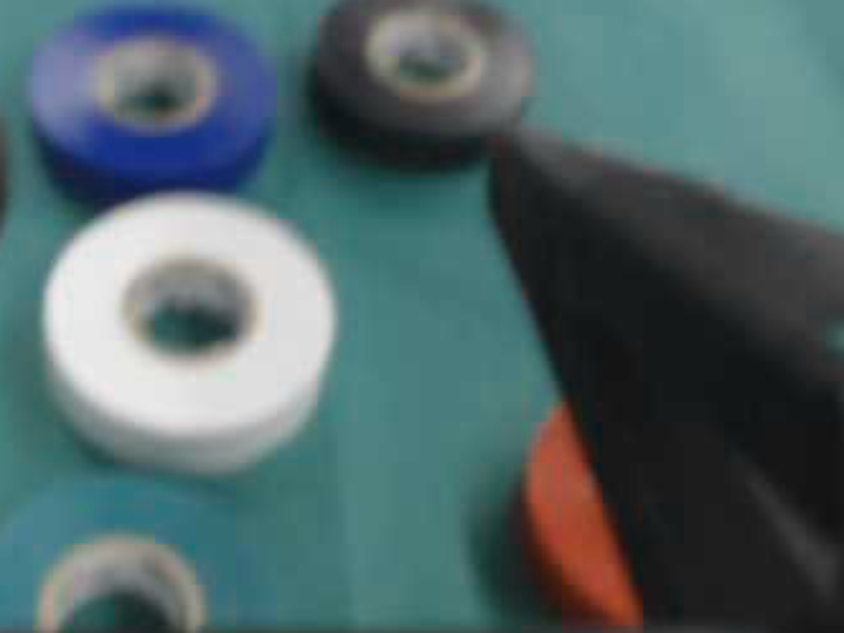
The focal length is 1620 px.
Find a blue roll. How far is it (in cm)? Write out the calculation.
Location: (153, 97)
Edges: (33, 114), (275, 87)
Span in the image = √((275 − 33)² + (114 − 87)²) = 244 px
Physical span ≈ 7.3 cm
Distance from the camera = focal length × physical span / span in the image = 1620 × 7.3 / 244 = 48.5 cm
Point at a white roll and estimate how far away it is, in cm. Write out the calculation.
Location: (204, 408)
Edges: (45, 312), (329, 353)
Span in the image = √((329 − 45)² + (353 − 312)²) = 287 px
Physical span ≈ 7.5 cm
Distance from the camera = focal length × physical span / span in the image = 1620 × 7.5 / 287 = 42.3 cm
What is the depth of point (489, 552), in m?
0.404
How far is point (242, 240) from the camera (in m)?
0.445
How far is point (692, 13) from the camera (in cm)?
56.4
